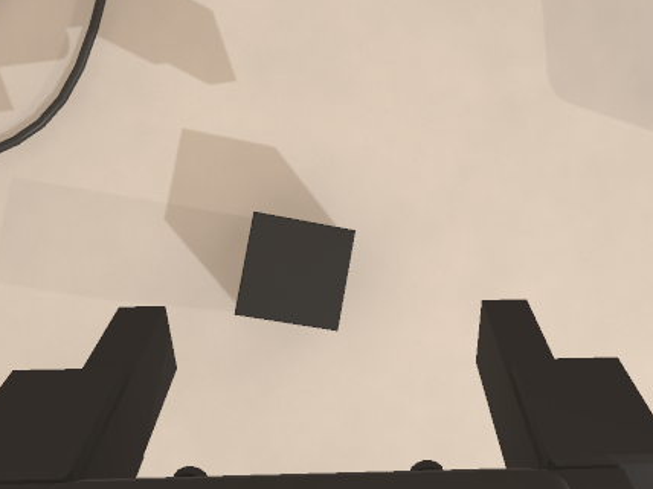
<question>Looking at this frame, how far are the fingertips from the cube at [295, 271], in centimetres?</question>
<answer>5.6</answer>
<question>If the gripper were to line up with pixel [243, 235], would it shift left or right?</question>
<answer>left</answer>
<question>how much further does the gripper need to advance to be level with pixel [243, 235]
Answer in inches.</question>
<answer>3.4</answer>
